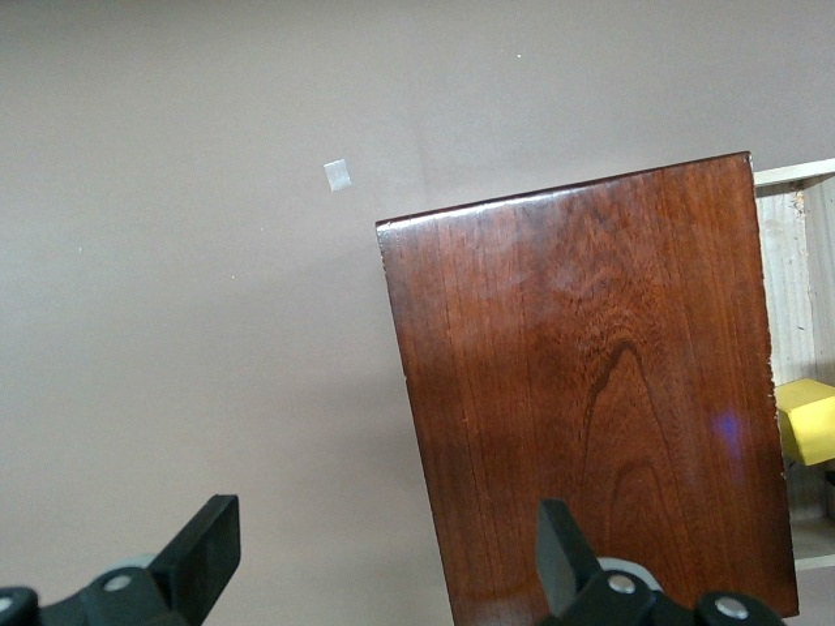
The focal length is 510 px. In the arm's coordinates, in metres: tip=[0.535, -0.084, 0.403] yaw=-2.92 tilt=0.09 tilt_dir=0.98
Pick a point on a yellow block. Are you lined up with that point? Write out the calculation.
Yellow block: at (804, 401)
Spot straight below the gripper: (426, 361)
Gap right in the picture ≈ 0.304 m
Gap up in the picture ≈ -0.049 m
Picture right, in the arm's axes = (cos(yaw), sin(yaw)) = (cos(-2.92), sin(-2.92)) = (-0.976, -0.220)
Picture up, in the arm's axes = (-sin(yaw), cos(yaw)) = (0.220, -0.976)
Move = gap right · picture right + gap up · picture up = 0.304 · (-0.976, -0.220) + (-0.049) · (0.220, -0.976) = (-0.307, -0.019) m
New position = tip + move = (0.535, -0.084) + (-0.307, -0.019) = (0.228, -0.103) m
Distance to move = √((-0.307)² + (-0.019)²) = 0.308 m
Lined up (within 0.02 m)? 0.308 ≥ 0.02, so no
